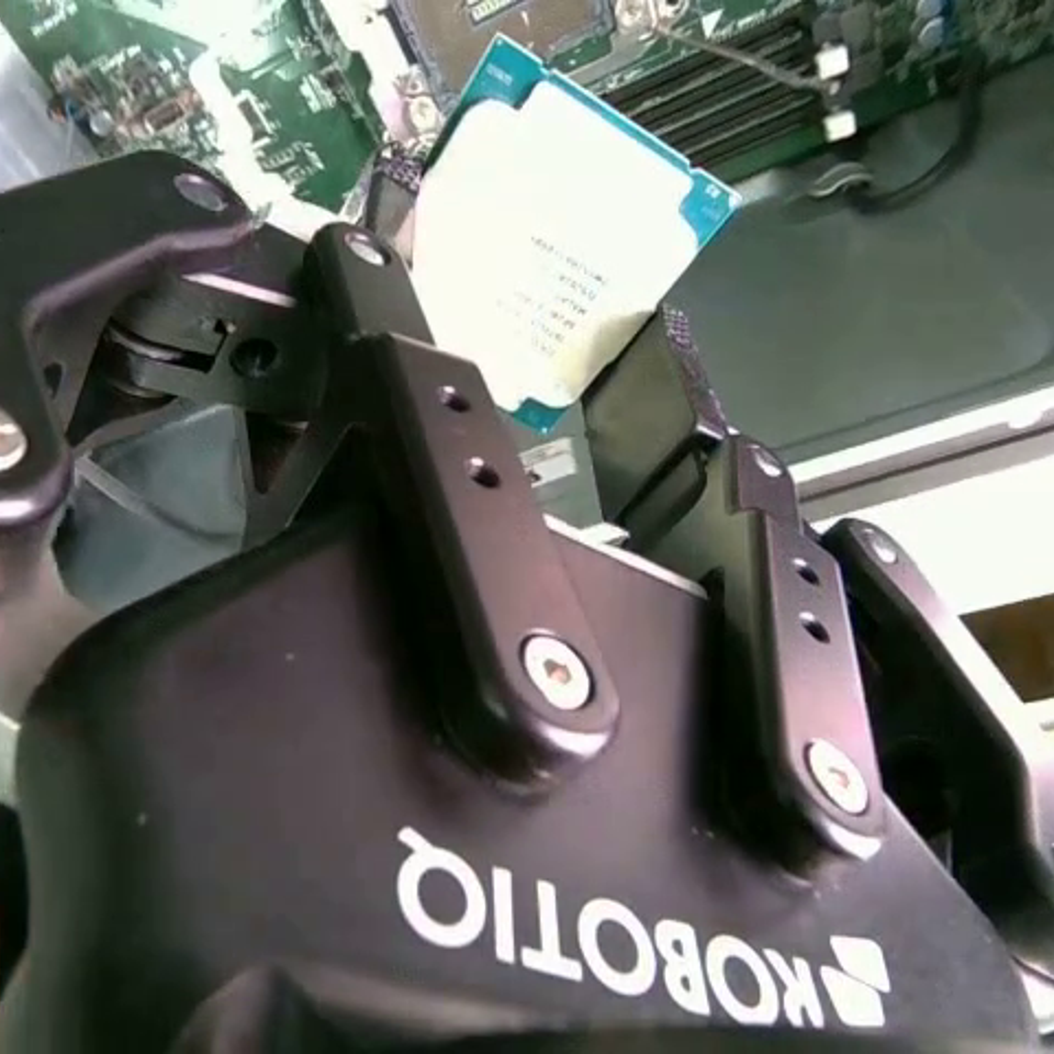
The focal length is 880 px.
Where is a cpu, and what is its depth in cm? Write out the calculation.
Position in the image: (569, 231)
Opposite edges: (427, 170), (646, 319)
Apparent size = sqrt((646 - 427)^2 + (319 - 170)^2) = 265 px
Real size: about 4.0 cm
Depth = focal length * real size / apparent size = 880 * 4.0 / 265 = 13.3 cm
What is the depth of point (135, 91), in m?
0.282
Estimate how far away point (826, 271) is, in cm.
25.4
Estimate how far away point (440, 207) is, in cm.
12.4
